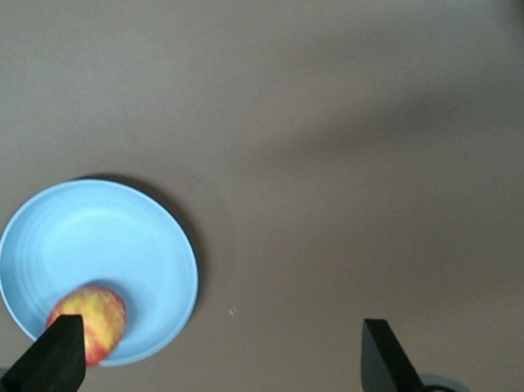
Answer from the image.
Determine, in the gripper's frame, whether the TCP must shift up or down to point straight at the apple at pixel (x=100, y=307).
down
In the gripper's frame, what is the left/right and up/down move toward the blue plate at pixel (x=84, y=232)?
left by 16.3 centimetres and down by 3.1 centimetres
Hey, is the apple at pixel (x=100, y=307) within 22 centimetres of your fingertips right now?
no
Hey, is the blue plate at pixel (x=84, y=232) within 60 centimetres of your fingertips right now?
yes
